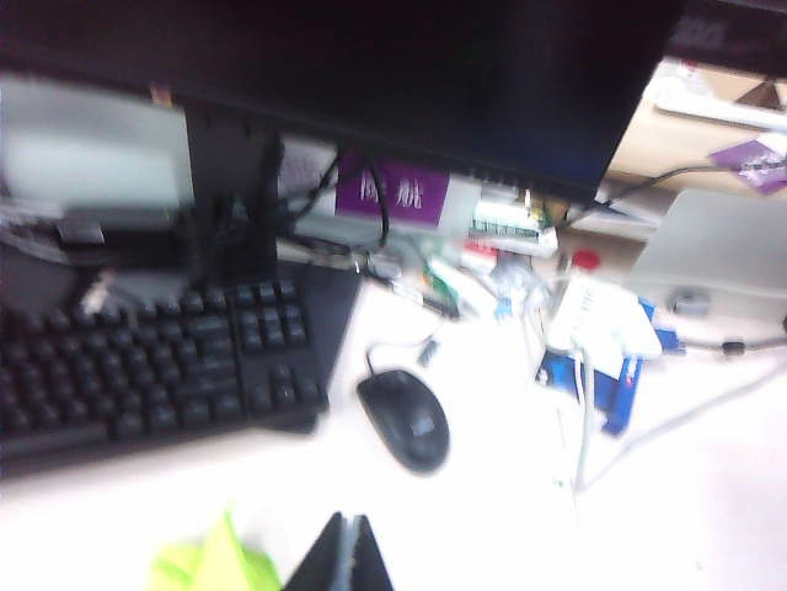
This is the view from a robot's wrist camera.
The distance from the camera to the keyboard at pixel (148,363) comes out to 46.6 cm.
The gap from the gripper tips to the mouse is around 39.3 cm.
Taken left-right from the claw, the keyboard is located 20.6 cm to the left.
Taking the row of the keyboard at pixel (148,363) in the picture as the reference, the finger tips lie below it.
